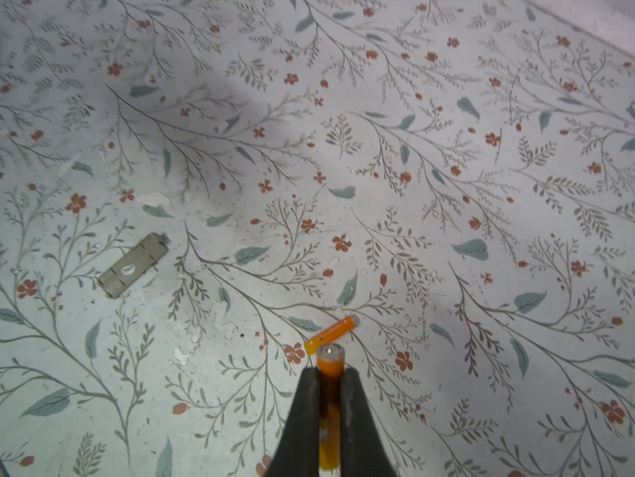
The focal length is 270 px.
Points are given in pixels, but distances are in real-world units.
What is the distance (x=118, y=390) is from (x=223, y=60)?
33.1 cm

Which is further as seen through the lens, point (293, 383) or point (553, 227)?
point (553, 227)

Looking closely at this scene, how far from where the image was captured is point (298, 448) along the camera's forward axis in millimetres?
63

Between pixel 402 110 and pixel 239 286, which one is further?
pixel 402 110

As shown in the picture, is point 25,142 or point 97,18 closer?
point 25,142

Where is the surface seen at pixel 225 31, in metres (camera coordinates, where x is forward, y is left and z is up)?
(0.338, 0.117, 0.246)

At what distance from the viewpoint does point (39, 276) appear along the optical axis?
0.243 meters

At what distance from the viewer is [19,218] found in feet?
0.858

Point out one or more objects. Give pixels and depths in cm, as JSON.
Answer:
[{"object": "orange battery", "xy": [330, 412], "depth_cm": 9.1}]

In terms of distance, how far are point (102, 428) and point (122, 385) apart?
0.088 feet

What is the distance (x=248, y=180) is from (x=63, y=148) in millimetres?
197

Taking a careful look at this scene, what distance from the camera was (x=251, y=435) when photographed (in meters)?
0.202

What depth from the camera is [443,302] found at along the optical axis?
227mm

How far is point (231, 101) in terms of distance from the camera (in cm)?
30.2

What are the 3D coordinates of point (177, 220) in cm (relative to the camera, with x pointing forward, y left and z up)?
(25.7, 13.1, 1.6)

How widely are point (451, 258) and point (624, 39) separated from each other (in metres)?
0.399

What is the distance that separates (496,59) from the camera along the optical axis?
31.8 centimetres

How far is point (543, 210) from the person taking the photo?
0.252 m
